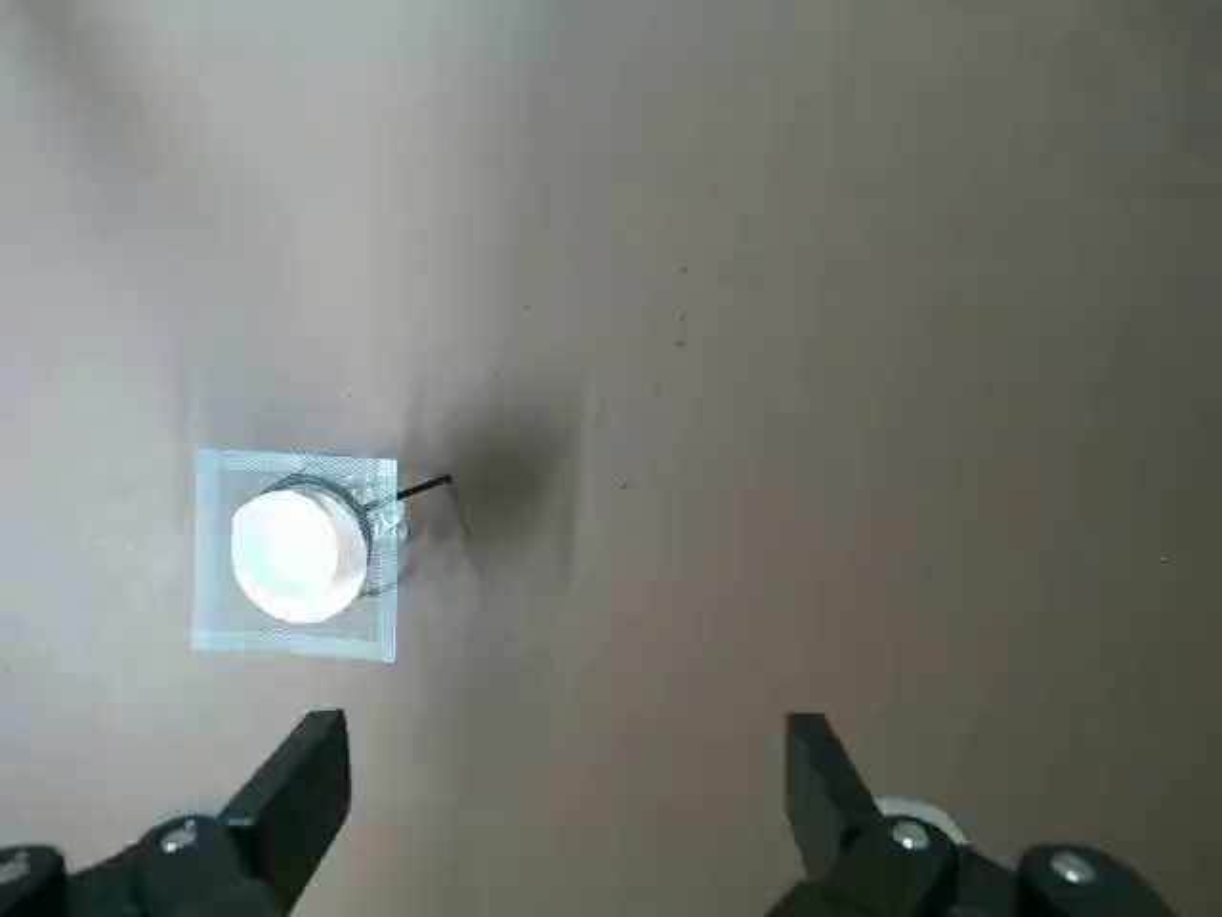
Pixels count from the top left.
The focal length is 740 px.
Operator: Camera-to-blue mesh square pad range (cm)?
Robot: Around 45.9 cm
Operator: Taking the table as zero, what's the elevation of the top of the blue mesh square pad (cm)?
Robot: Around 13.1 cm
